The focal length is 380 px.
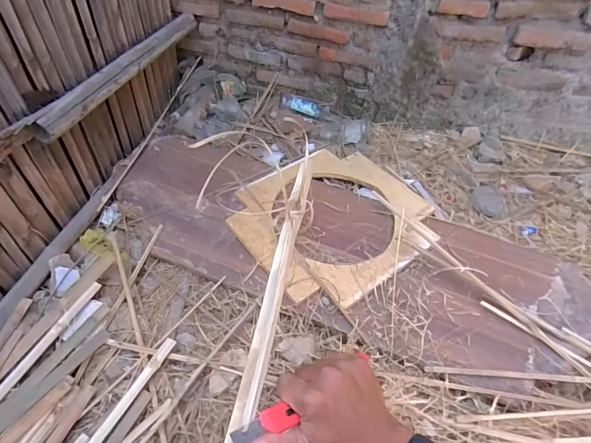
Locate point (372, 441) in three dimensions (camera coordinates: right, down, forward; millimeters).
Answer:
(65, 190, 333)

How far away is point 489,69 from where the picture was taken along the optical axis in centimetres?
123.1

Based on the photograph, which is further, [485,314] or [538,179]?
[538,179]

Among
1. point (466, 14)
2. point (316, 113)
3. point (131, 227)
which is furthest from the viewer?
point (316, 113)

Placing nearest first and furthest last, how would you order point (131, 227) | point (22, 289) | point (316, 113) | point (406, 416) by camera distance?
point (406, 416)
point (22, 289)
point (131, 227)
point (316, 113)

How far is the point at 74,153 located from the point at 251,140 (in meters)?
0.541

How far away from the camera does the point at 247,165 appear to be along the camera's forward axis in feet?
3.843

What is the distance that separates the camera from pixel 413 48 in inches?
47.44

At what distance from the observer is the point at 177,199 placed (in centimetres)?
107.2

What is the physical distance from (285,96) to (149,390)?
1069 mm

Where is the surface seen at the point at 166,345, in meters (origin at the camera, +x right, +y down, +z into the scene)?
(-0.271, 0.258, 0.776)

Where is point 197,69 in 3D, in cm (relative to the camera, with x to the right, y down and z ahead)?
(-36.4, -55.9, 137.3)

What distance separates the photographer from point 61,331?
0.776 m

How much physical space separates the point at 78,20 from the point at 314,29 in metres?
0.710

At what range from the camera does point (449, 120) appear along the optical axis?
4.433 feet

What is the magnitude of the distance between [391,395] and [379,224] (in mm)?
461

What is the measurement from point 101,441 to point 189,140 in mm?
872

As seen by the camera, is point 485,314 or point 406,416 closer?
point 406,416

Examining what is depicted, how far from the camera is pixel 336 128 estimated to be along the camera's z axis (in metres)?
1.348

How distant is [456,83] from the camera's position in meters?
1.269

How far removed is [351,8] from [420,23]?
8.40 inches

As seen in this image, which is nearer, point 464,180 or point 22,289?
point 22,289

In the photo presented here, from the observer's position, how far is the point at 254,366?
0.350 m
